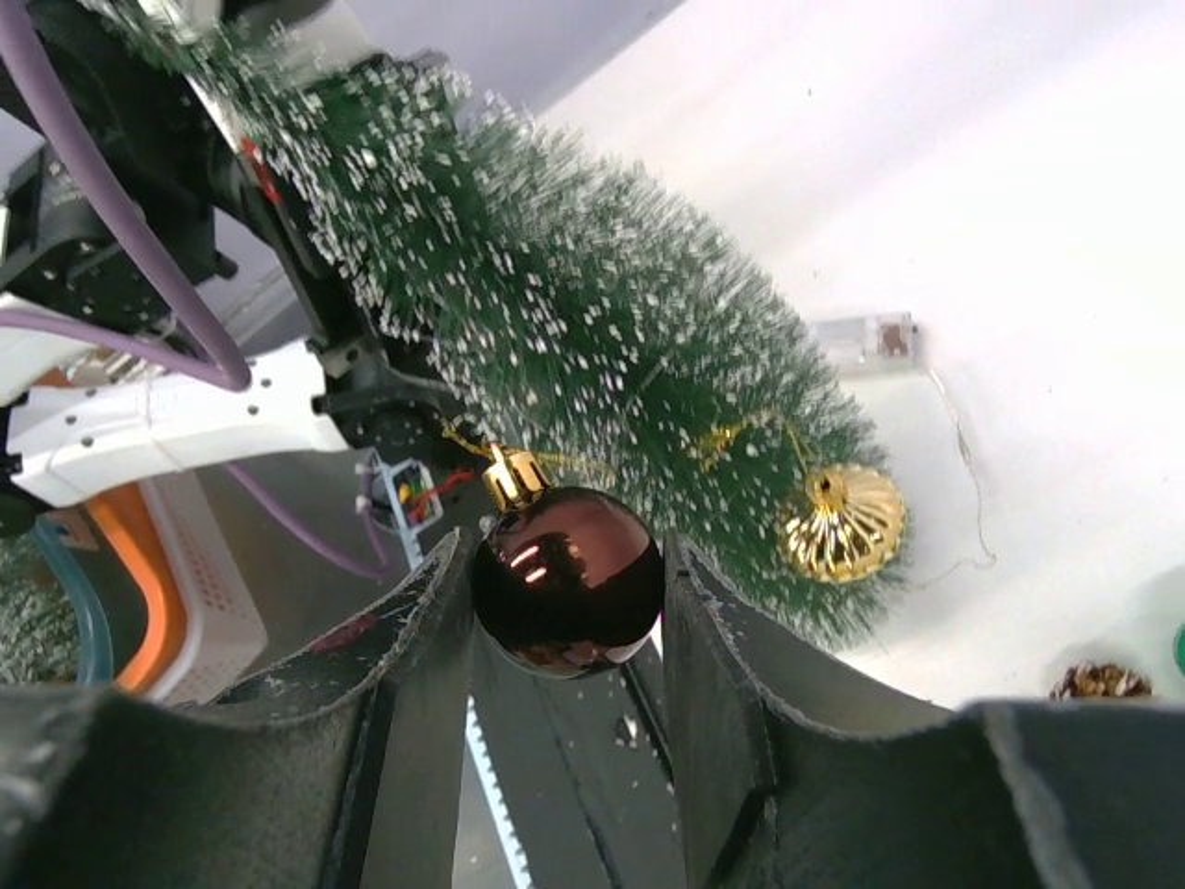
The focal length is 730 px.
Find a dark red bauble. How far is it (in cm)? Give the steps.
Pixel: (569, 565)
Opposite edges: (527, 507), (613, 665)
Apparent span = sqrt((613 - 527)**2 + (665 - 507)**2) = 180 px
Actual span ~ 3.2 cm
Depth = focal length * actual span / apparent span = 730 * 3.2 / 180 = 13.0 cm
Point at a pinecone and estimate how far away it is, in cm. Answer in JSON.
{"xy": [1087, 680], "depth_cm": 34.7}
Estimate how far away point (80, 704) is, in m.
0.03
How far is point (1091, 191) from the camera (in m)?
0.43
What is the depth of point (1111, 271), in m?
0.42
